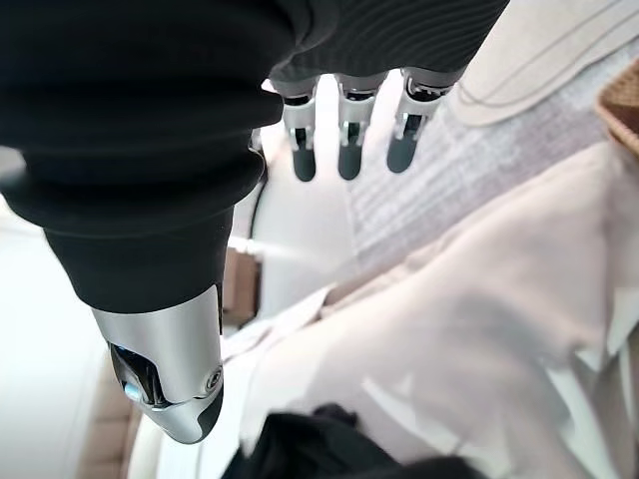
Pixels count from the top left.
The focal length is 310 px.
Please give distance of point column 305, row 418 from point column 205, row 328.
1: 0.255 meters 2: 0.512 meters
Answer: 1
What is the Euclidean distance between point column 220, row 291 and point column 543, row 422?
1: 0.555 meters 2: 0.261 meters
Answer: 2
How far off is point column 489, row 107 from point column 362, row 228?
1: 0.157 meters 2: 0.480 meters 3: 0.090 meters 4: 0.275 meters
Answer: 2
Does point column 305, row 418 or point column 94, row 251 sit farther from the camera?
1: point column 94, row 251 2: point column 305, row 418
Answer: 2
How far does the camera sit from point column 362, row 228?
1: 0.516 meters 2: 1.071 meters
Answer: 2
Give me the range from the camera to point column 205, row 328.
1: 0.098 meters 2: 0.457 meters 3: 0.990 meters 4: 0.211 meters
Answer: 1
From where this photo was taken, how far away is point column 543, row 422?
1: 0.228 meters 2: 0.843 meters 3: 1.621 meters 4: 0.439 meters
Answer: 1
